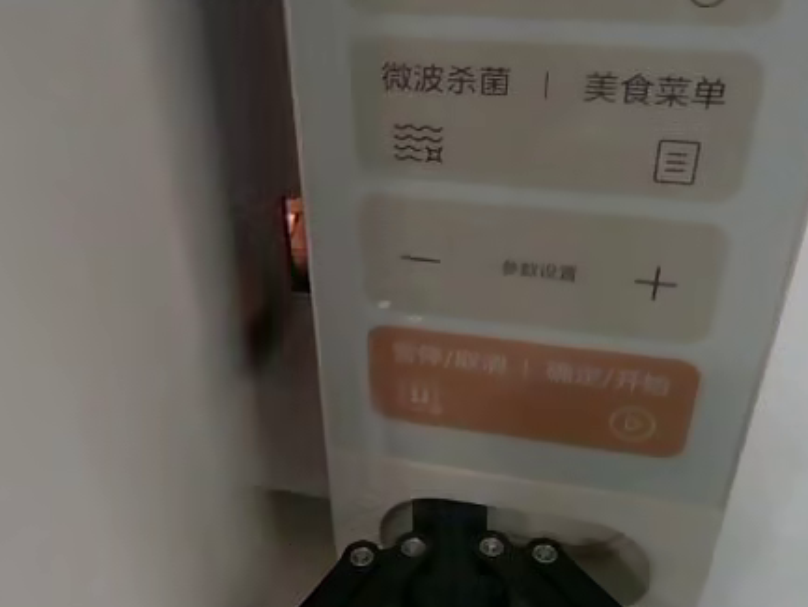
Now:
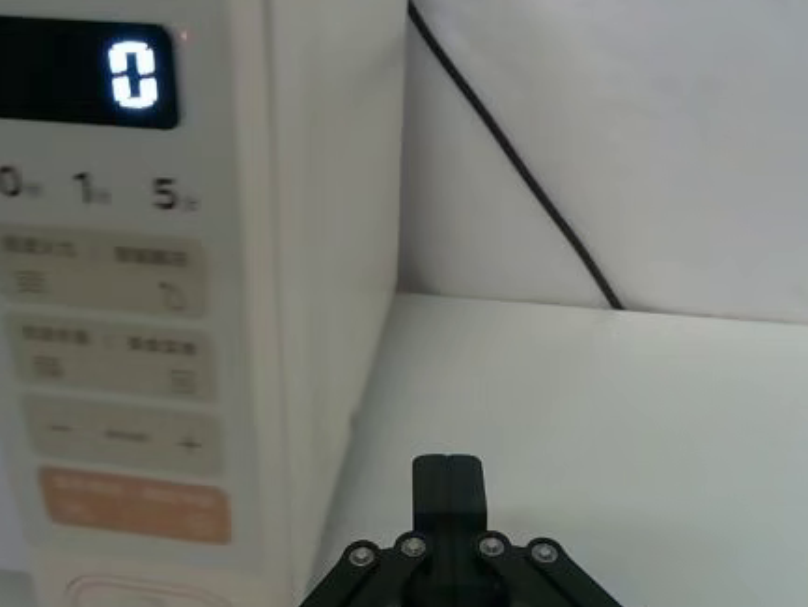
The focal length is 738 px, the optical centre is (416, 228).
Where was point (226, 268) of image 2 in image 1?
out of view
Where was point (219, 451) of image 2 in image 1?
[709, 295]
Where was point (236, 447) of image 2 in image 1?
[744, 287]
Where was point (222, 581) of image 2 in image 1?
[645, 516]
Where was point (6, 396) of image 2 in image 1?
[335, 204]
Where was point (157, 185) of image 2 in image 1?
out of view
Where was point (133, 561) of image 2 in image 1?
[500, 480]
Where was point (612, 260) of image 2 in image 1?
out of view
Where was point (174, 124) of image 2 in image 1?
out of view
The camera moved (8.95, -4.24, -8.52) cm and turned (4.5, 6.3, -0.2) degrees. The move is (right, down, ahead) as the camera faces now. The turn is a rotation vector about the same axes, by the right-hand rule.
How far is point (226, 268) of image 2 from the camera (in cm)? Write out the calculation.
Match in image 1: out of view, so can't triangulate
Estimated depth ~ 18.2 cm
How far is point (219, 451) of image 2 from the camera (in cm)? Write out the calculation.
Match in image 1: (709, 295)
Lens distortion: small
With the camera's turn undone = (709, 295) rotated by (-4.5, -6.3, 0.2) degrees = (621, 351)
Disparity in x = 621 - 219 = 402 px
Pixels from centre = 621 - 416 = 205 px
Depth = (focal length * move right - pixels from centre * move ahead) / disparity = (738 * 8.95 - 205 * (-8.52)) / 402 = (6605.1 - (-1746.6)) / 402 = 8351.7 / 402 = 20.8 cm
